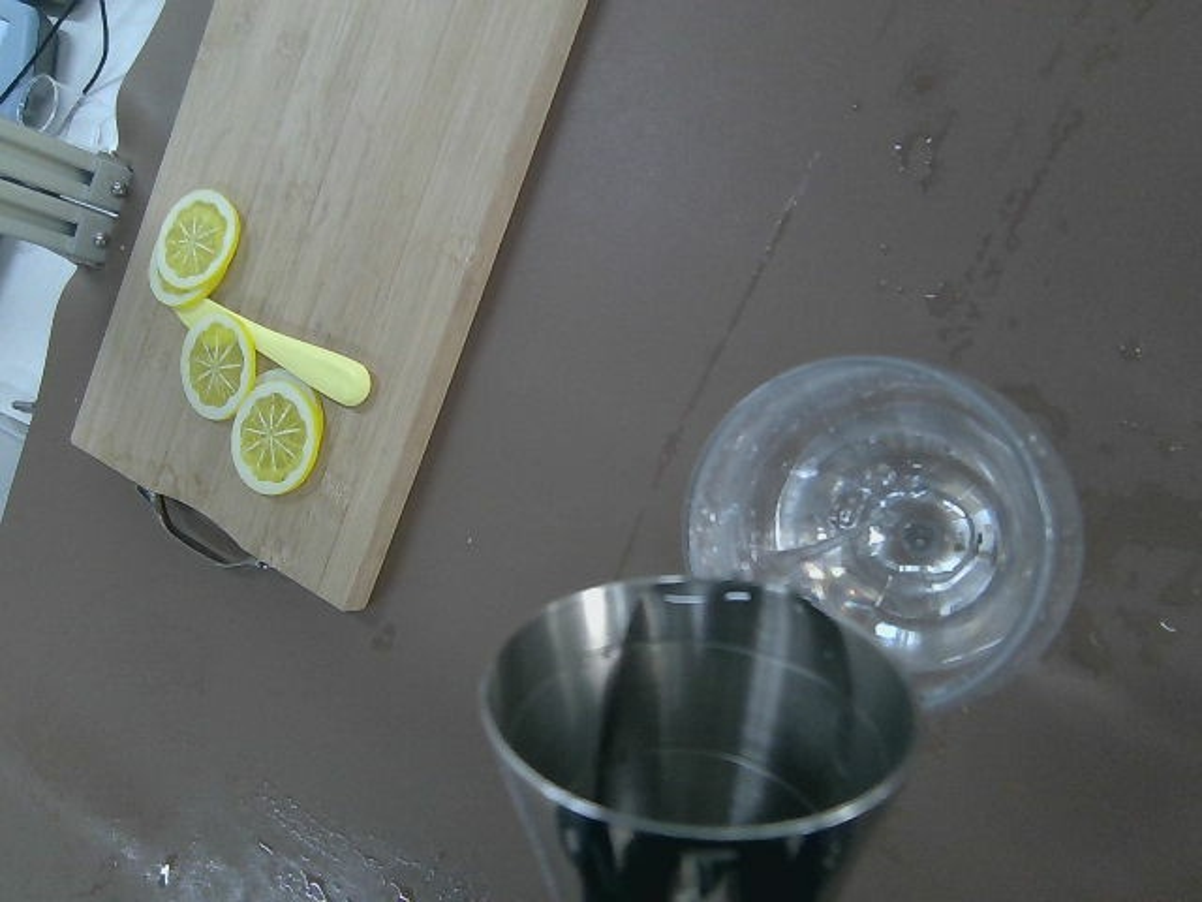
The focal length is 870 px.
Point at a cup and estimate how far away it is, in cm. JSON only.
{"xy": [703, 741], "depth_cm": 20.7}
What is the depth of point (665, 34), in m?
0.394
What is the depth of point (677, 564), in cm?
37.2
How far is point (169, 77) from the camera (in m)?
0.529
